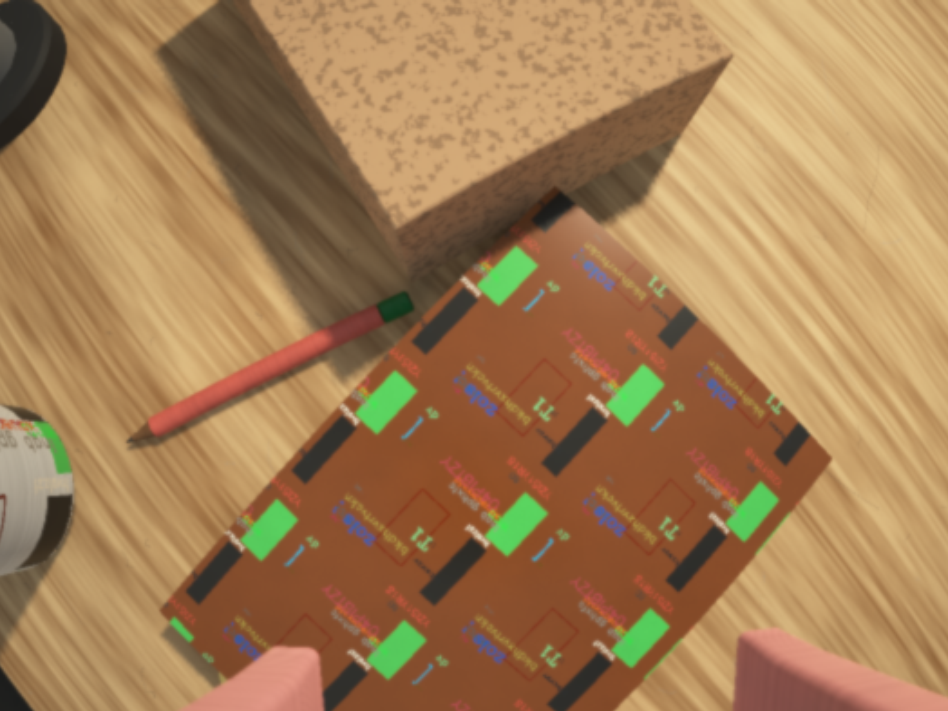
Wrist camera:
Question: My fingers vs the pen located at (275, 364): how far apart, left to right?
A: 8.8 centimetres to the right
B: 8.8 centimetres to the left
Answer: B

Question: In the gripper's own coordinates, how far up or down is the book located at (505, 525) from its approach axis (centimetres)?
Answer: 1.6 centimetres up.

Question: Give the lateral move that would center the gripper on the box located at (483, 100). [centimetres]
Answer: 0.8 centimetres to the left.

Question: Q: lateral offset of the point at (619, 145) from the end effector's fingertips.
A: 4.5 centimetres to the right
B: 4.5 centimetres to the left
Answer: A

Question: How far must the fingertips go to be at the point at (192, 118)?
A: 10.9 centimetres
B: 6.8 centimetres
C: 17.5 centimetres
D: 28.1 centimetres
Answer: D

